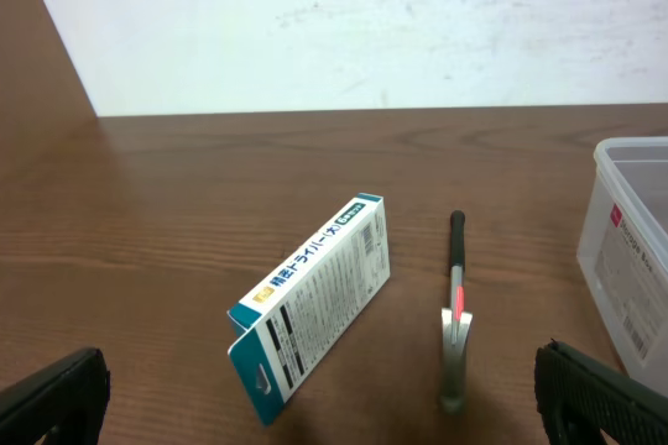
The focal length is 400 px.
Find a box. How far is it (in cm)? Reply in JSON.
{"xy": [292, 315], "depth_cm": 23.0}
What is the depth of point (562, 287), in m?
0.305
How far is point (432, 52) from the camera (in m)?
0.545
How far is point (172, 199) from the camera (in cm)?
45.7
